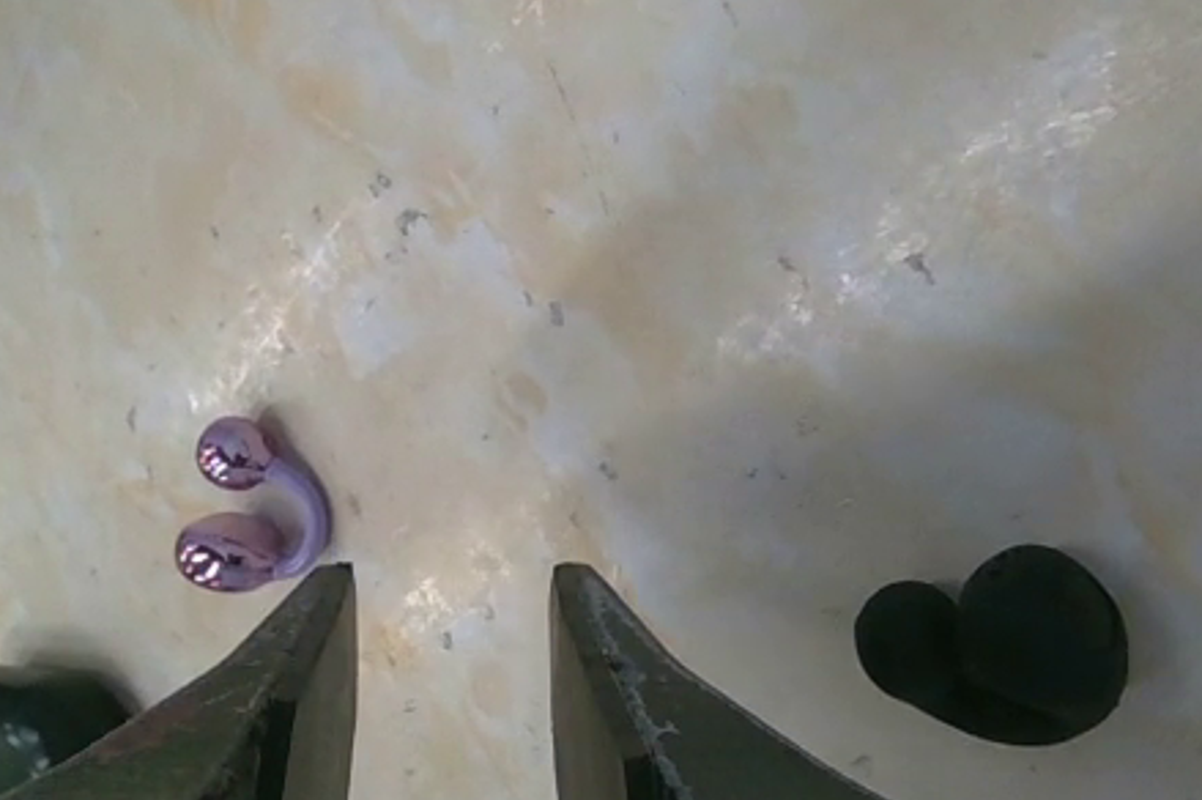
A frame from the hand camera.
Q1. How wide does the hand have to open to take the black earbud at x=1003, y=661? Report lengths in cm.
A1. 2.6 cm.

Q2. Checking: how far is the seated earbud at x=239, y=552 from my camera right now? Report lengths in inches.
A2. 7.9 in.

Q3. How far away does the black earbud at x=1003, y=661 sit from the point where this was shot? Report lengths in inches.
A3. 4.8 in.

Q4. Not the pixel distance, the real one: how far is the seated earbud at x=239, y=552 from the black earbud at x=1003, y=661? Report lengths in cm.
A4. 12.4 cm.

